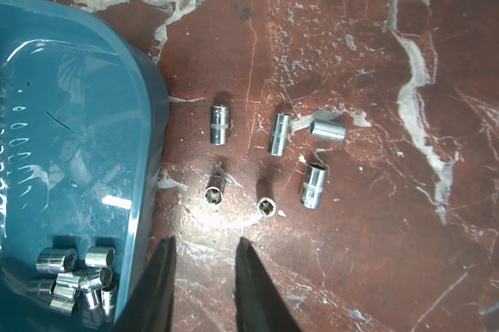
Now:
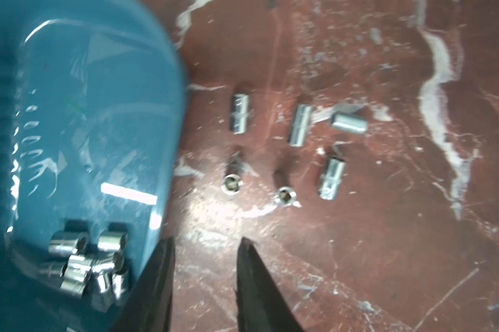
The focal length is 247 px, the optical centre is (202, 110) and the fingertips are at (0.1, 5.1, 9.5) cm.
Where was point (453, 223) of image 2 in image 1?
[438, 227]
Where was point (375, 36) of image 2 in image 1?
[349, 42]
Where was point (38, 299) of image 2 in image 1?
[28, 317]
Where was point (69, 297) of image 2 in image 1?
[58, 314]
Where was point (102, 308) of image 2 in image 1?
[93, 325]
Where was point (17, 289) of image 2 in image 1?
[7, 308]
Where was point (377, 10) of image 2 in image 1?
[350, 17]
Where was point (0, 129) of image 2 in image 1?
out of view
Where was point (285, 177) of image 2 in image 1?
[268, 186]
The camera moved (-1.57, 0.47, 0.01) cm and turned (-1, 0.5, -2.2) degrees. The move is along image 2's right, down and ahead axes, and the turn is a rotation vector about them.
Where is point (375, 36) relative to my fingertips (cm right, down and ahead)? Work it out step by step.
In image 1: (349, 42)
Lens distortion: small
With the camera's turn undone = (349, 42) rotated by (1, -0.5, 2.2) degrees = (349, 43)
Shift in x = 349 - 375 = -26 px
Pixels from centre = 349 - 202 = 147 px
Depth = (focal length * move right - pixels from centre * move ahead) / shift = (247 * (-1.57) - 147 * 0.01) / (-26) = (-387.79 - 1.47) / (-26) = -389.26 / (-26) = 15.0 cm
Right of the camera ~ 10.5 cm
Down from the camera ~ -4.2 cm
Offset = (right, down, depth) - fingertips = (10.5, -4.2, 15.0) - (0.1, 5.1, 9.5) = (10.4, -9.3, 5.5) cm
Is that point where the fingertips would close? no
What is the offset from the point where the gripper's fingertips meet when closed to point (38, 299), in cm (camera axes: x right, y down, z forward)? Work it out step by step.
In image 1: (28, 317)
Lens distortion: small
With the camera's turn undone = (28, 317) rotated by (1, -0.5, 2.2) degrees = (20, 304)
Shift in x = 20 - 38 = -18 px
Pixels from centre = 20 - 202 = -182 px
Depth = (focal length * move right - pixels from centre * move ahead) / shift = (247 * (-1.57) - (-182) * 0.01) / (-18) = (-387.79 - (-1.82)) / (-18) = -385.97 / (-18) = 21.4 cm
Right of the camera ~ -14.3 cm
Down from the camera ~ 15.3 cm
Offset = (right, down, depth) - fingertips = (-14.3, 15.3, 21.4) - (0.1, 5.1, 9.5) = (-14.4, 10.2, 11.9) cm
Is that point where the fingertips would close? no
